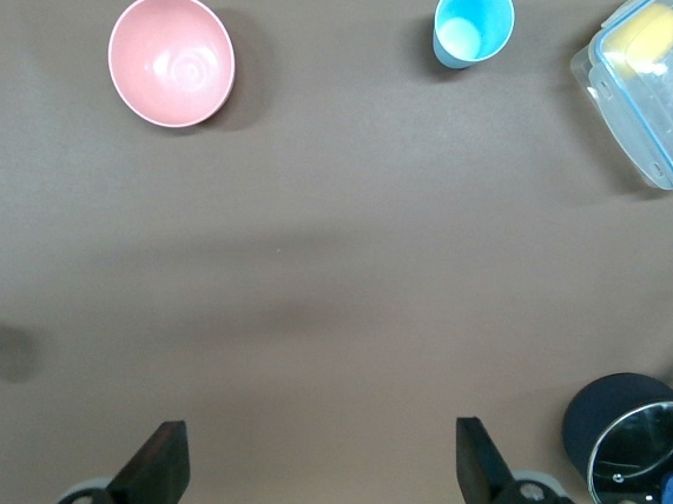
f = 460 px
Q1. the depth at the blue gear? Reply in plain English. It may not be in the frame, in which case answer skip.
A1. skip

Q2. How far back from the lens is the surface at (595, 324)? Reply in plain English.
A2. 56.0 centimetres.

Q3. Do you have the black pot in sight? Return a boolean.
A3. True

